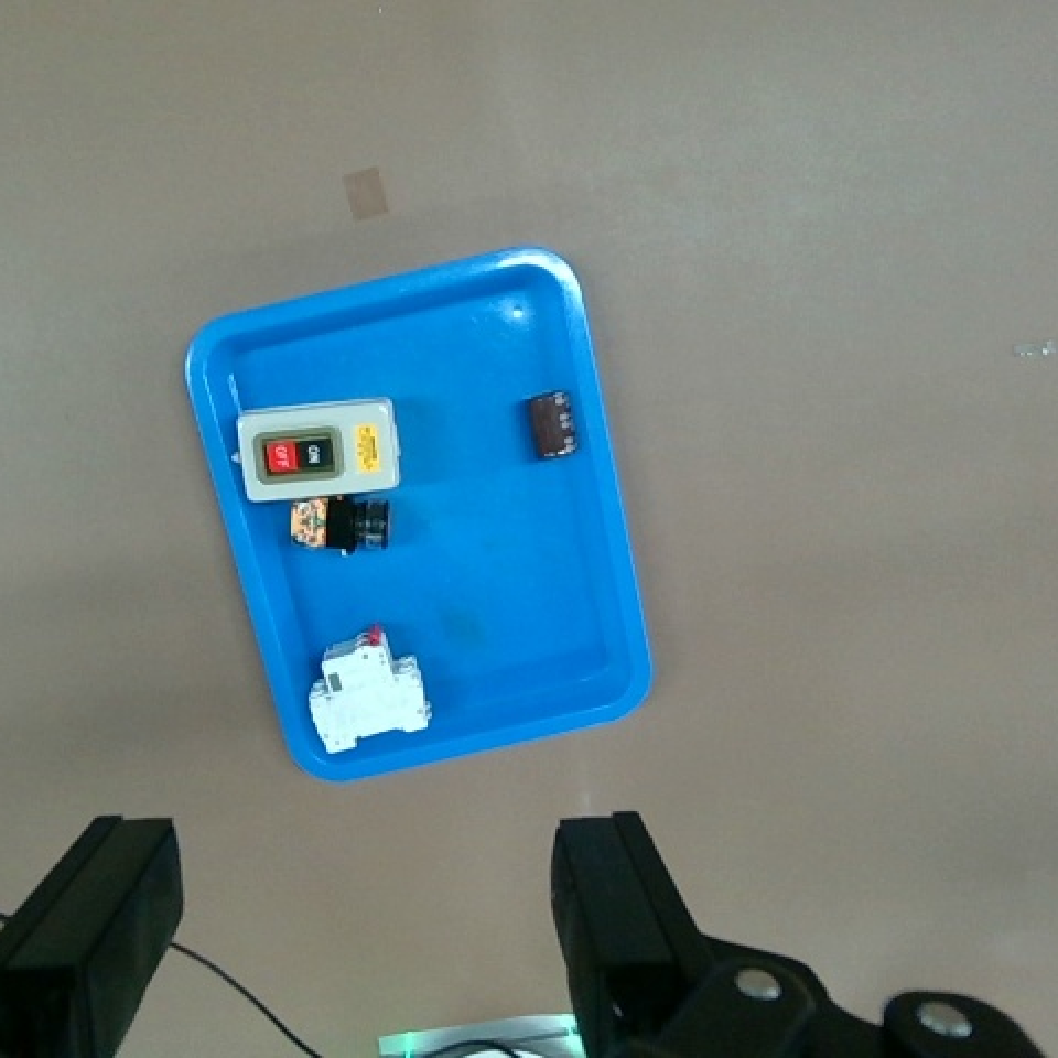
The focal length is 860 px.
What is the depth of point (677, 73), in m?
0.556
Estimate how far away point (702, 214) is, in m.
0.574
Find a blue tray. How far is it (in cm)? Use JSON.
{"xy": [483, 618], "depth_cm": 62.5}
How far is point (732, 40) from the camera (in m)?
0.553
